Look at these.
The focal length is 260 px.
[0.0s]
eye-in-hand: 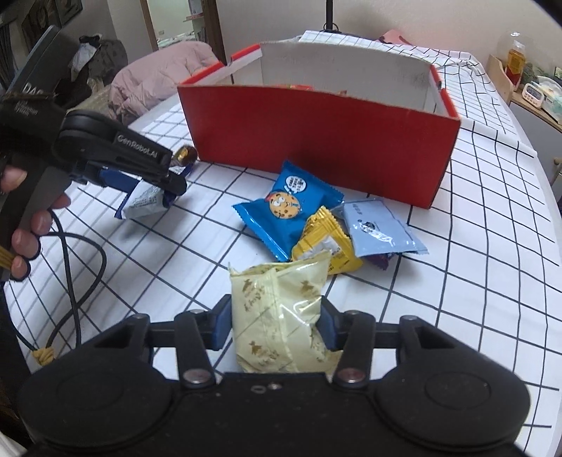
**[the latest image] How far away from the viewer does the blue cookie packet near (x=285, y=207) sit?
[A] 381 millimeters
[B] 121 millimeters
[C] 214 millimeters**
C

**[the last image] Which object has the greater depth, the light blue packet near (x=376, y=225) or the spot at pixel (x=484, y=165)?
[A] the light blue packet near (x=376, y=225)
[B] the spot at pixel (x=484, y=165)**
B

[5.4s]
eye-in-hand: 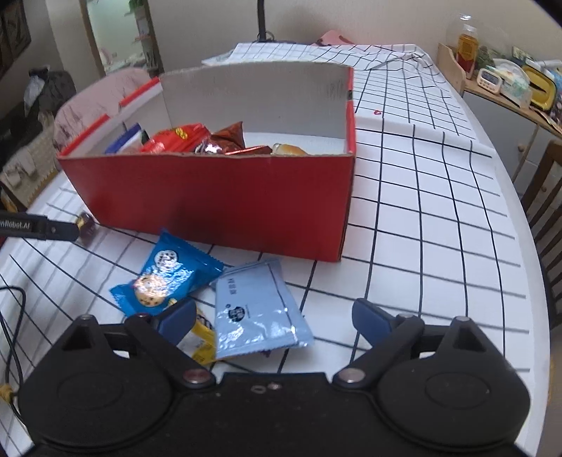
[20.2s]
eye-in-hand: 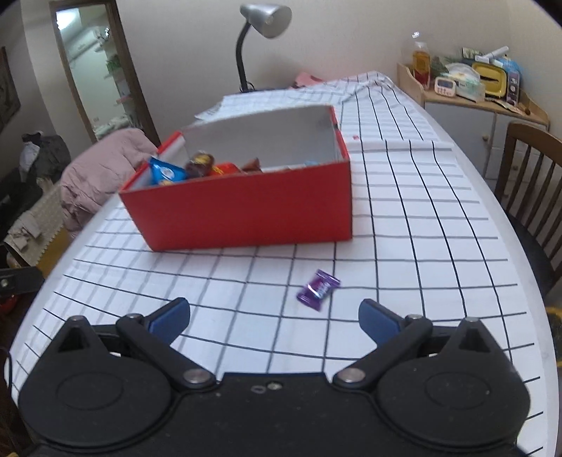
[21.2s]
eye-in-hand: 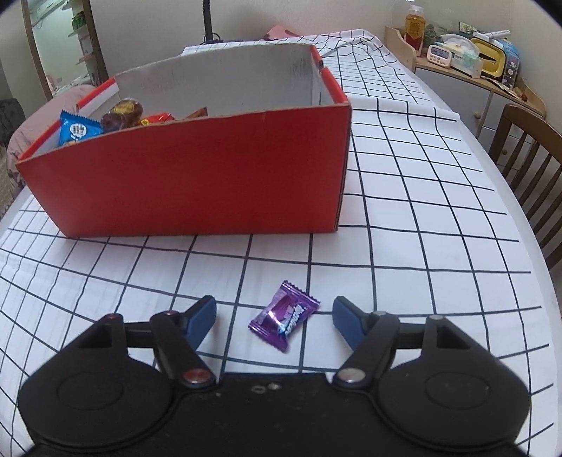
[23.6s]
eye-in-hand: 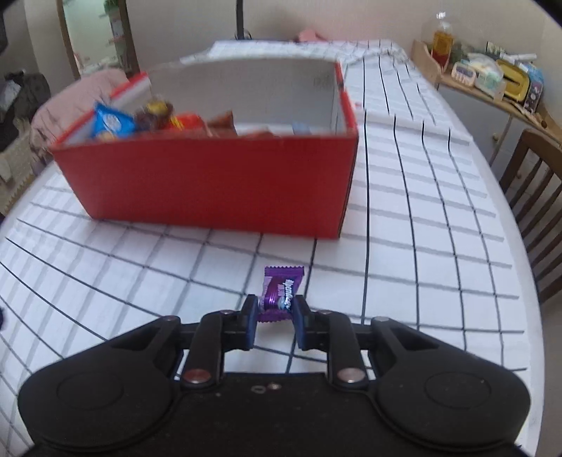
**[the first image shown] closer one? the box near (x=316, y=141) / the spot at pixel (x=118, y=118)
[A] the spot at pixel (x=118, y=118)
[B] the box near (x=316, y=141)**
B

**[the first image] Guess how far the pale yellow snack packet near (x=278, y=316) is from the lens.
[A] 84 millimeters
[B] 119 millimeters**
B

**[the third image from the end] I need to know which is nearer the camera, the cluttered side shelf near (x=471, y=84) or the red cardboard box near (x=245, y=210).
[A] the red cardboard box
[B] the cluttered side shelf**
A

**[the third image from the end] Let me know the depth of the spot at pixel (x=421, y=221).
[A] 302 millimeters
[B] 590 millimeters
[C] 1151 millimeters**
A

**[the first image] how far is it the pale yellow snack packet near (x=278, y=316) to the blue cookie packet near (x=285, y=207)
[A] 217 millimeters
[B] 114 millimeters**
B

